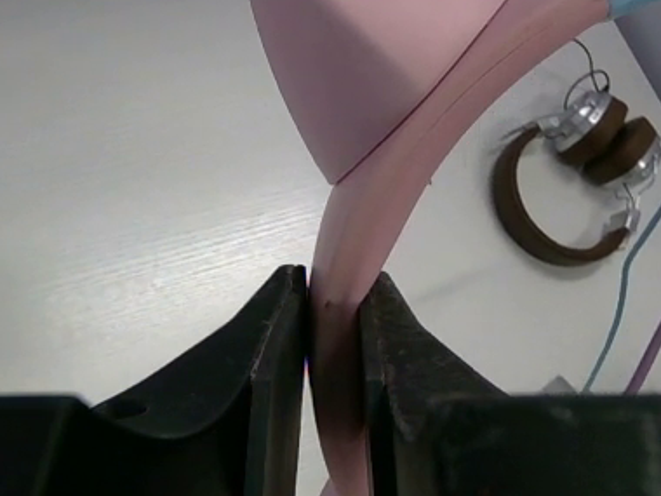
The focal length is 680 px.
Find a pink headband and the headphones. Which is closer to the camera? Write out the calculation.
Pink headband: at (395, 35), depth: about 11.3 cm
Headphones: at (616, 152), depth: about 67.7 cm
Comparison: 11.3 < 67.7
Closer: pink headband
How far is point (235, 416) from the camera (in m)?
0.071
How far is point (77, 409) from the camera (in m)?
0.040
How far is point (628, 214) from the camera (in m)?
0.680
